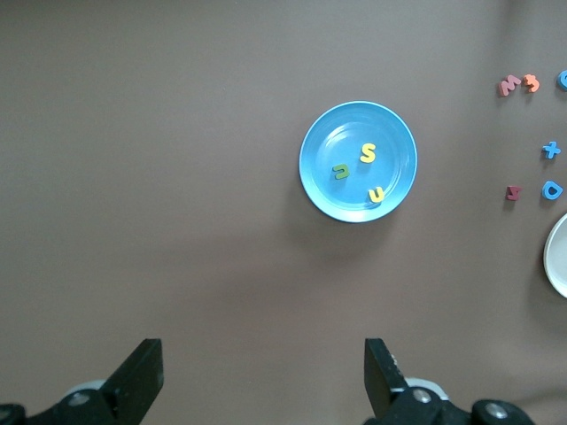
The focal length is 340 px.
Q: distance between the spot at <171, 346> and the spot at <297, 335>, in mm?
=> 228
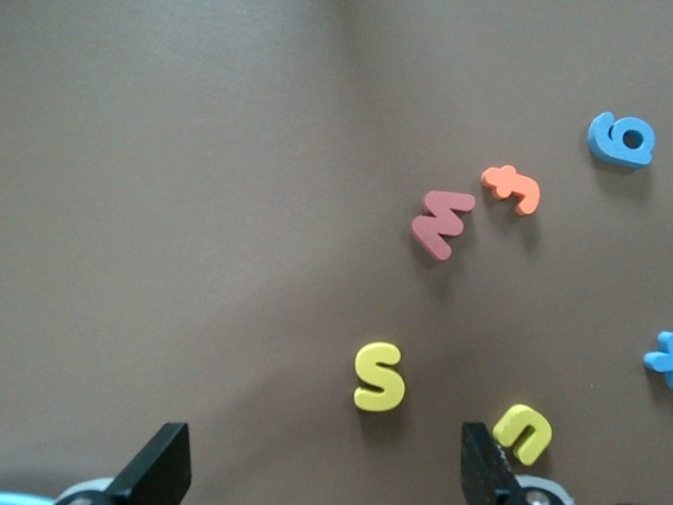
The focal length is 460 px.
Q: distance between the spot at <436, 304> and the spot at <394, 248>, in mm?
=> 35
